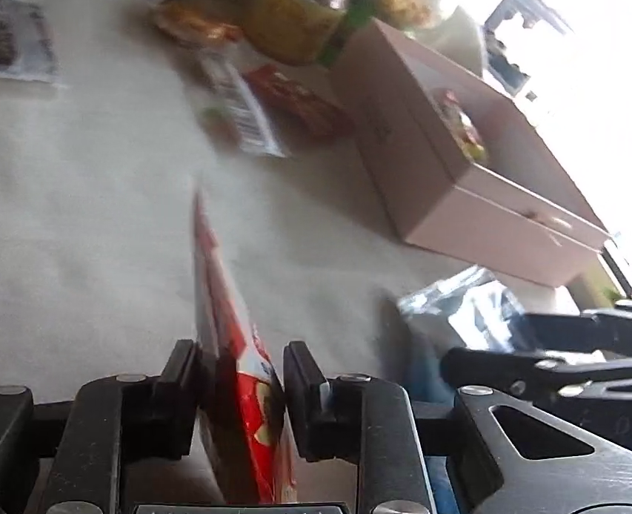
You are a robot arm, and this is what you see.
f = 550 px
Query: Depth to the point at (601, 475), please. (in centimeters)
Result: 7.0 centimeters
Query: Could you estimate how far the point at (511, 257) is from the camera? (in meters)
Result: 0.392 meters
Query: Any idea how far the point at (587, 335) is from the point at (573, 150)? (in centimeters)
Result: 254.2 centimeters
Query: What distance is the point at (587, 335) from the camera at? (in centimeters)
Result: 24.8 centimeters
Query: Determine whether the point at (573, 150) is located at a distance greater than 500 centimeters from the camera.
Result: No
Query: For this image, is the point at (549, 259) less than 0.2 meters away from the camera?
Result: No
